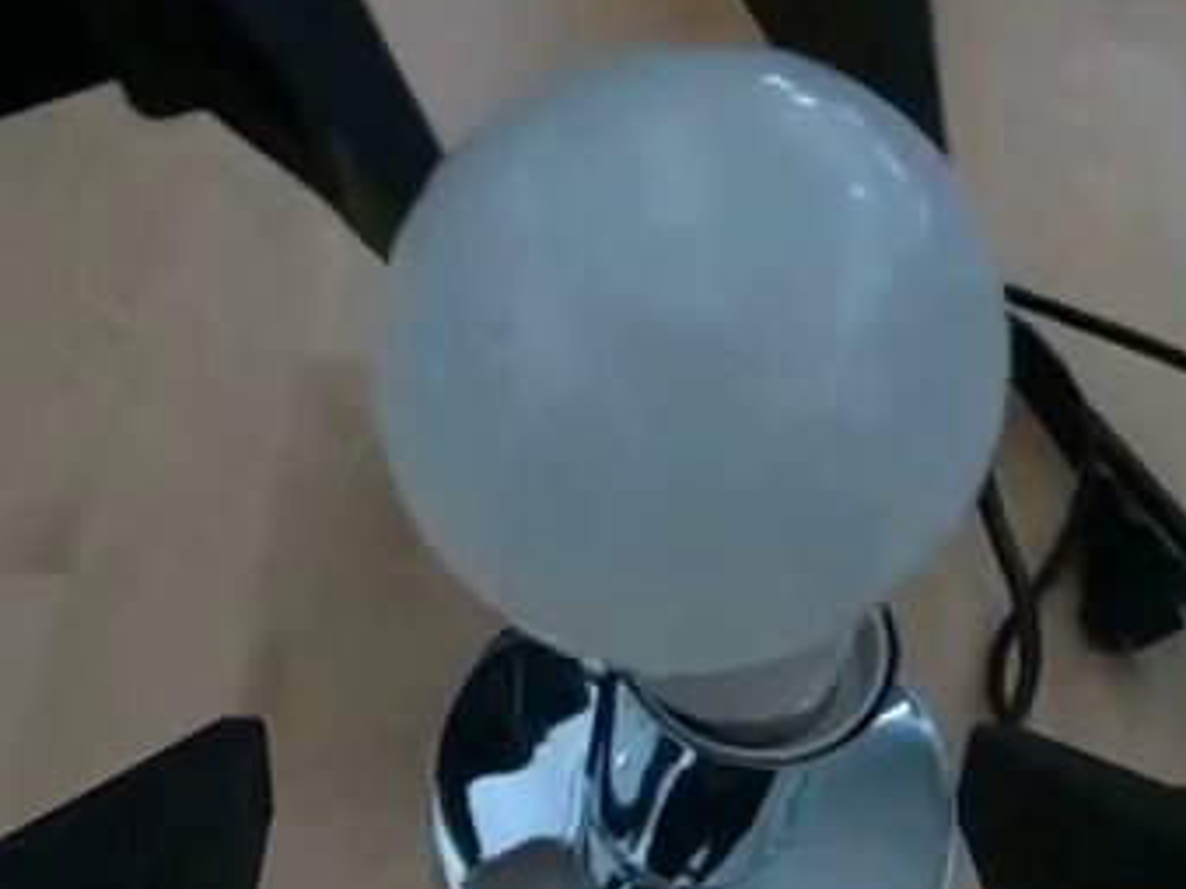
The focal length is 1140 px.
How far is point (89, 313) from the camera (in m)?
0.293
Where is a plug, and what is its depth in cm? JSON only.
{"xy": [1149, 593], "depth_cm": 24.1}
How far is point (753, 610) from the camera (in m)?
0.099
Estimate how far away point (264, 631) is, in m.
0.245
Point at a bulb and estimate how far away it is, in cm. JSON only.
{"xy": [690, 379], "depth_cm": 8.8}
